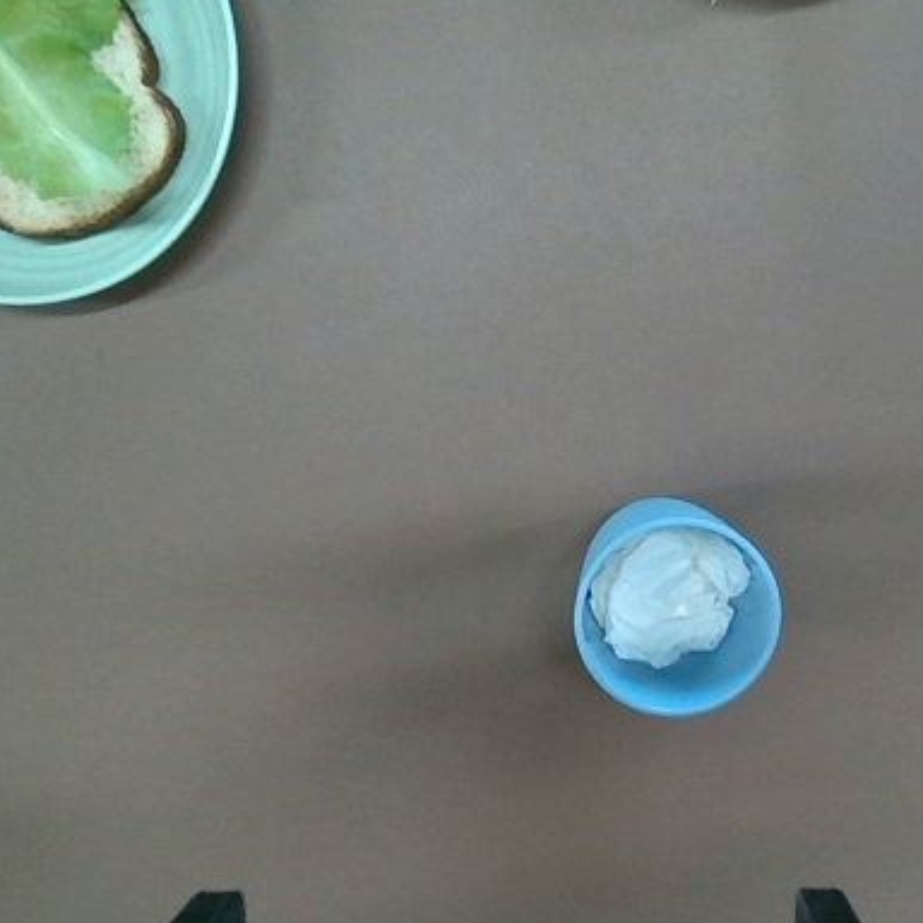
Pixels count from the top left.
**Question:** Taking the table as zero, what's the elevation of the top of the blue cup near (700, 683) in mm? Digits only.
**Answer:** 91

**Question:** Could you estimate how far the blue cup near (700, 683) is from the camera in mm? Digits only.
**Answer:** 383

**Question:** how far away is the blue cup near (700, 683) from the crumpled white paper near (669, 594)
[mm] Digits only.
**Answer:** 40

